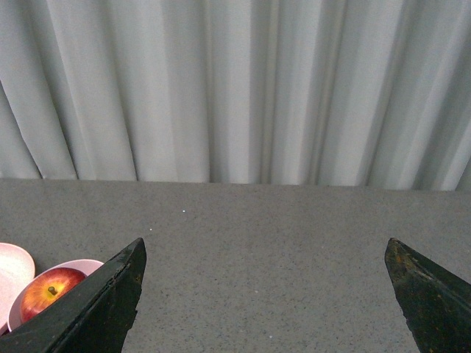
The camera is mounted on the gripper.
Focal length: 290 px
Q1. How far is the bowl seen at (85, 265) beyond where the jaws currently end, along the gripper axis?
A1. 22.7 cm.

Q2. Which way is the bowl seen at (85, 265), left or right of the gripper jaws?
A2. Left, as far as I can tell.

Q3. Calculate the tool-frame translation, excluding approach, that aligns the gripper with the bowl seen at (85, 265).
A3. It's 22.6 cm to the left and 24.8 cm down.

